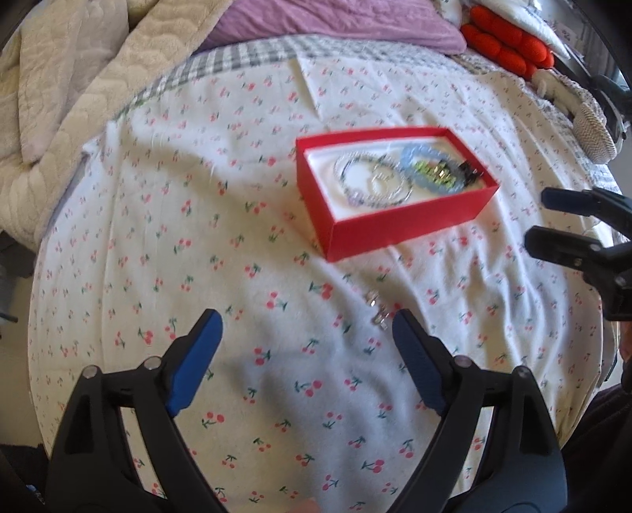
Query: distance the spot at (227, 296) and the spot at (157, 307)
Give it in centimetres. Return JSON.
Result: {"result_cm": 6.9}
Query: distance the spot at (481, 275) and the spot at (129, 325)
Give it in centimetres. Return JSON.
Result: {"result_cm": 32.9}
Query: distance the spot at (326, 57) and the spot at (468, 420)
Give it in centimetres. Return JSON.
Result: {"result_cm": 44.2}
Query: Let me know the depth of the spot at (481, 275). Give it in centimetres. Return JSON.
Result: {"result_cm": 18.5}
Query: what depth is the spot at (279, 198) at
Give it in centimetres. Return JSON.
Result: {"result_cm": 22.4}
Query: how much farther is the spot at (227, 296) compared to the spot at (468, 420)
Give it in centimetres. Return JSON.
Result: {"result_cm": 13.8}
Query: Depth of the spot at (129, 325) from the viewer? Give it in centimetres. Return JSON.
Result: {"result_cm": 17.1}
